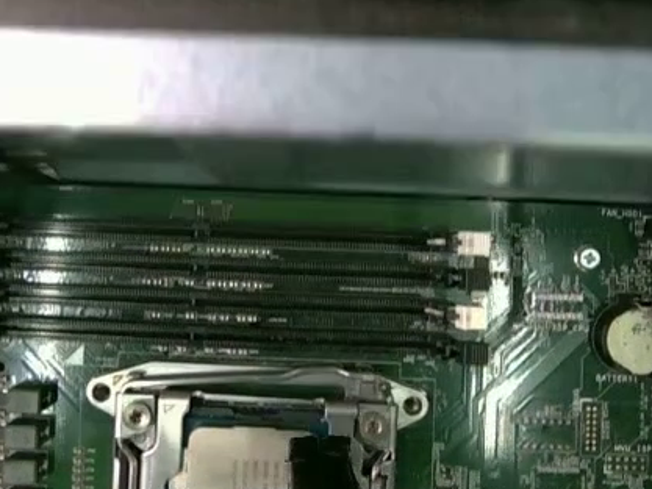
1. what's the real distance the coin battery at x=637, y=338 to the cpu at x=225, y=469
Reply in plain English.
It's about 12.8 centimeters.
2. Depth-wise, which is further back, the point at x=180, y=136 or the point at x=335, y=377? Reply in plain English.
The point at x=335, y=377 is farther.
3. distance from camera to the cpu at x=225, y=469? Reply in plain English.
18.1 centimeters, roughly.
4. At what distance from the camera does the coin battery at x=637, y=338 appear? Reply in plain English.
Somewhere near 19.1 centimeters.
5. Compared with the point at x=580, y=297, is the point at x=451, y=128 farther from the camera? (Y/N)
N
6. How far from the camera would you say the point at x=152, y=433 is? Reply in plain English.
I'd estimate 18.4 centimeters.
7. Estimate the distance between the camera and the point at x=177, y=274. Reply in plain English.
The camera is 18.6 centimeters from the point at x=177, y=274.
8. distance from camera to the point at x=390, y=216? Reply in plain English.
Estimated at 19.0 centimeters.
